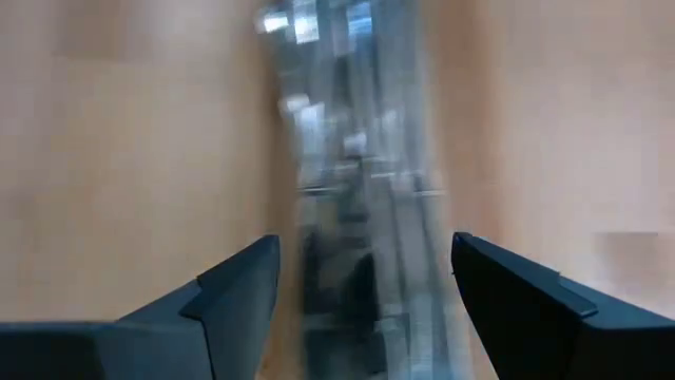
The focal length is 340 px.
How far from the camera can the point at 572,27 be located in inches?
8.07

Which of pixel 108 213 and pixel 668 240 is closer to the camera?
pixel 108 213

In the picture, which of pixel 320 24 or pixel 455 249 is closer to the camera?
pixel 455 249

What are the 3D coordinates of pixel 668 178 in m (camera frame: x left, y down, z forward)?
(-0.194, -0.007, 0.198)

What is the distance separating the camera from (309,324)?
0.464 ft

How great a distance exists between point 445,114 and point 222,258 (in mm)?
127

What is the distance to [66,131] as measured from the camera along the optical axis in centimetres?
13.7

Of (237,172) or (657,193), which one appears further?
(657,193)

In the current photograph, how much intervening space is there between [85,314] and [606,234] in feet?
0.81

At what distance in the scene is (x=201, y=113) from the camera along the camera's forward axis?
0.15 m

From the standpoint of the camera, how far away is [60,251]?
0.13 m

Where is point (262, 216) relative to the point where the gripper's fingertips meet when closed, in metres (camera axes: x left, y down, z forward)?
(0.043, -0.008, 0.037)

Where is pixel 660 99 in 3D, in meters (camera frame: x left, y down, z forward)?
(-0.200, -0.057, 0.209)

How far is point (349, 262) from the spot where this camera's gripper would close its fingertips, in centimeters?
4.2

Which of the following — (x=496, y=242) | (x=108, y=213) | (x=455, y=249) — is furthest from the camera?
(x=496, y=242)

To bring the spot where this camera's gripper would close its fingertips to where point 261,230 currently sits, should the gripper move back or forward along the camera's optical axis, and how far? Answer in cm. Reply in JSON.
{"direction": "forward", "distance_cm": 3.6}

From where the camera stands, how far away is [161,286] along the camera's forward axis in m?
0.13

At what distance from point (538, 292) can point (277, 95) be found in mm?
130

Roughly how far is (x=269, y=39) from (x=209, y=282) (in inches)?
5.13

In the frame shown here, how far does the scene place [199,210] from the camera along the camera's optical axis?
5.58 inches

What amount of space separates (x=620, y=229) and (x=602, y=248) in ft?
0.06

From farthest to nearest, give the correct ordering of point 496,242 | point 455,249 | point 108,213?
point 496,242 > point 108,213 > point 455,249

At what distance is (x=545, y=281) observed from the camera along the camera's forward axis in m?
0.07

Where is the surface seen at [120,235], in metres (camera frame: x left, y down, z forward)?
(0.086, 0.018, 0.134)

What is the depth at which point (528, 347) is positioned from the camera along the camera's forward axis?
0.232 feet

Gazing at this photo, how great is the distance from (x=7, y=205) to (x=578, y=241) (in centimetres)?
25.6

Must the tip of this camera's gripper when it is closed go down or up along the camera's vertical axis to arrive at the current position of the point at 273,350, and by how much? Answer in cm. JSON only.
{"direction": "down", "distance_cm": 4.6}
